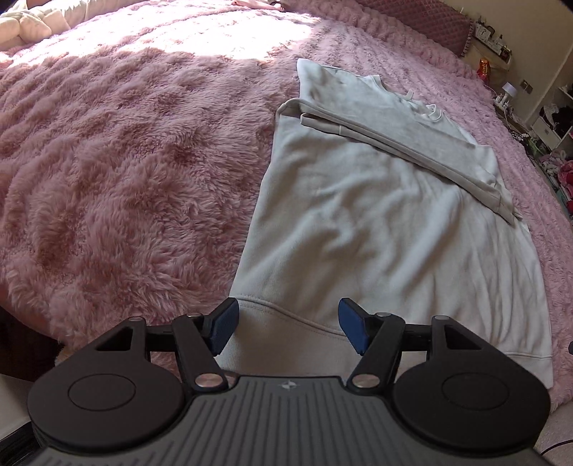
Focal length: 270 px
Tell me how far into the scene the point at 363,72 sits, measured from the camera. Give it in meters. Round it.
roughly 0.56 m
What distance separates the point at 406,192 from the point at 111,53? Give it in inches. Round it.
roughly 23 in
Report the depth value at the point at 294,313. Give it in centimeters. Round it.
roughly 18 cm
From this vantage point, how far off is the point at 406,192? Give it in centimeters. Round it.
roughly 30 cm
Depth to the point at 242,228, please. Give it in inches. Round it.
roughly 9 in
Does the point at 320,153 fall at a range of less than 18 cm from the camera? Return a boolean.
false
